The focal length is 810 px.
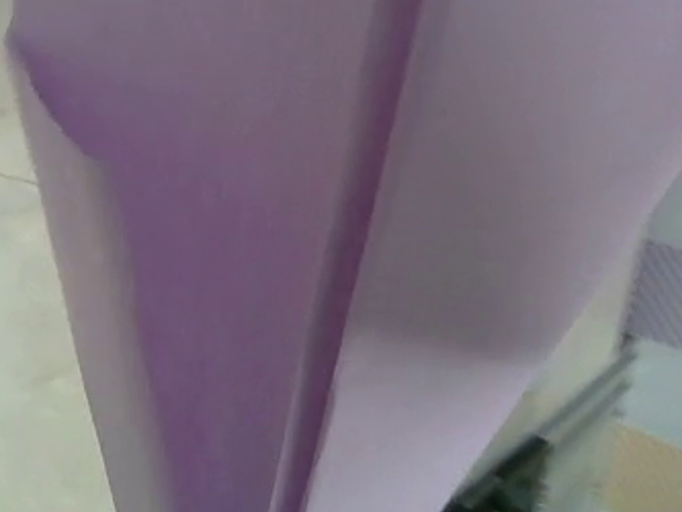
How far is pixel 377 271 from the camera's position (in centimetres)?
8.4

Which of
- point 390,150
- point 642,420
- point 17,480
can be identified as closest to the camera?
point 390,150

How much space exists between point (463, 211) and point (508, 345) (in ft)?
0.073

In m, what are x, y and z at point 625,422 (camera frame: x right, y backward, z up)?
(0.260, -0.769, -0.151)

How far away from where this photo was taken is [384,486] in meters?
0.100

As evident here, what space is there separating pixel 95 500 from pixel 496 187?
0.608 feet

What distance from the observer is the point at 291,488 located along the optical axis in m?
0.090

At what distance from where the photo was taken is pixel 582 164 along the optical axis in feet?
0.308

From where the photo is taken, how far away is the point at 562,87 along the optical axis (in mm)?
87

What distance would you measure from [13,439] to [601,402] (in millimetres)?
589

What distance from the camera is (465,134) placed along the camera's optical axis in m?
0.083

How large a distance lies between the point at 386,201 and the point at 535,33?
0.024 m

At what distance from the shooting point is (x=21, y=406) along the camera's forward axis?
0.655 ft

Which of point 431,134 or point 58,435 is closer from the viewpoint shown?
point 431,134

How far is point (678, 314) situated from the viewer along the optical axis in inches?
28.33

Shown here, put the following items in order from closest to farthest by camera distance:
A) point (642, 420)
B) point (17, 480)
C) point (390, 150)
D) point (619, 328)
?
point (390, 150) → point (17, 480) → point (619, 328) → point (642, 420)

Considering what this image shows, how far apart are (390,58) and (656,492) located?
0.781 metres

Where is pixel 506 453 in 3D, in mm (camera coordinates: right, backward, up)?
(106, -540, -126)

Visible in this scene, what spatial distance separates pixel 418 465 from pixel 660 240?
67.0 centimetres

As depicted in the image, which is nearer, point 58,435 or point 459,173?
point 459,173

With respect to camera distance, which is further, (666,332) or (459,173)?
(666,332)

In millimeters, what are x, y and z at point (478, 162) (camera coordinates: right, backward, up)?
(14, -85, 10)

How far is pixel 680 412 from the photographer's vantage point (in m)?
0.738
